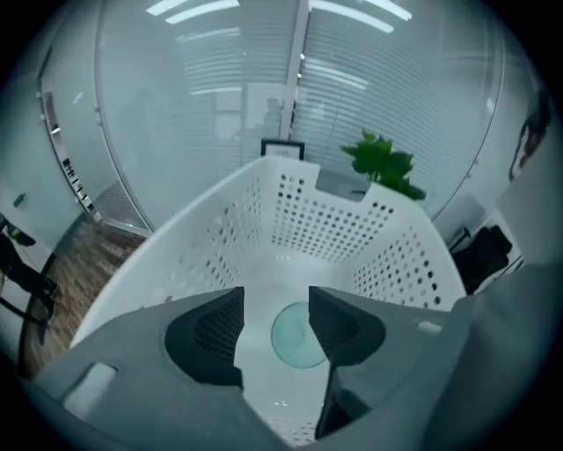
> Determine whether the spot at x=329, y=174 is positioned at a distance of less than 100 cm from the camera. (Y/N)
Y
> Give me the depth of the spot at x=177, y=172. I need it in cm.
56.0 cm
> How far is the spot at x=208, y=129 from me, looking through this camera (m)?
0.432 m
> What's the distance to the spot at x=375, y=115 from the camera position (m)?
0.355 m
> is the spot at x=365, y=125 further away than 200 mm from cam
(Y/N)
Y
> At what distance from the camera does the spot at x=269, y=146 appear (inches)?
16.9 in
